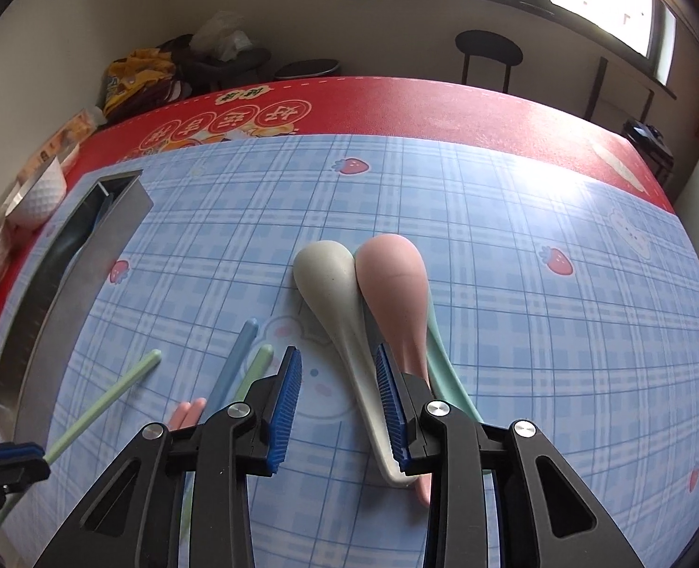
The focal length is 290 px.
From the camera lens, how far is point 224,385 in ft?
0.44

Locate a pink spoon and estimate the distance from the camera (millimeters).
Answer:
(398, 290), 138 millimeters

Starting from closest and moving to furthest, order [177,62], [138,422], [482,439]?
[482,439]
[138,422]
[177,62]

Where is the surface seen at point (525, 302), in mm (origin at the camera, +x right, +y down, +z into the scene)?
(109, 11, 155)

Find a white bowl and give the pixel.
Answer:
(38,196)

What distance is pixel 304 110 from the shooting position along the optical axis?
0.30 meters

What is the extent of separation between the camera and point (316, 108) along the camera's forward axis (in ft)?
1.00

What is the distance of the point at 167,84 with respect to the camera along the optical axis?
56.0 cm

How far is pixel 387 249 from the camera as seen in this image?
0.494 feet

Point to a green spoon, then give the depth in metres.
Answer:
(445, 371), 0.133 metres

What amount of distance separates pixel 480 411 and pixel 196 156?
35.1cm

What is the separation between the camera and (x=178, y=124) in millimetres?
345

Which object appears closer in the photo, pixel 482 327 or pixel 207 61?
pixel 482 327

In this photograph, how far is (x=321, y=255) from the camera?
161 mm

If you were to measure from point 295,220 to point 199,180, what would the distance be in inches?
5.07

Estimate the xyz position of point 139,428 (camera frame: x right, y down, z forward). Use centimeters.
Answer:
(-12.7, 8.8, 12.5)

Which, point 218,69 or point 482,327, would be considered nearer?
point 482,327

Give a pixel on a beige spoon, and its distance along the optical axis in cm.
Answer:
[337,294], 14.7 cm

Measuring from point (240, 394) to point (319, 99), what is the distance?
355mm

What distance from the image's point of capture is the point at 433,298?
0.532ft

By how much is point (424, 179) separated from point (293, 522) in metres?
0.25
